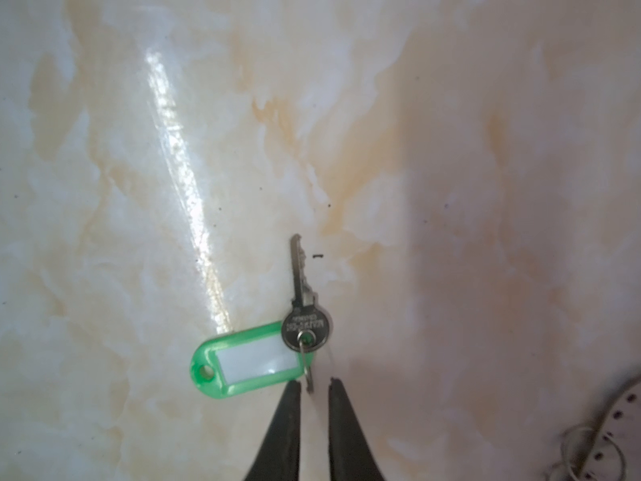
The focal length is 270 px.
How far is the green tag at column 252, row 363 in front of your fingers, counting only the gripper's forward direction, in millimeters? Around 13 mm forward.
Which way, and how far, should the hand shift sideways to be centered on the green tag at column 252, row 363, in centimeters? Something like 2.3 cm to the left.
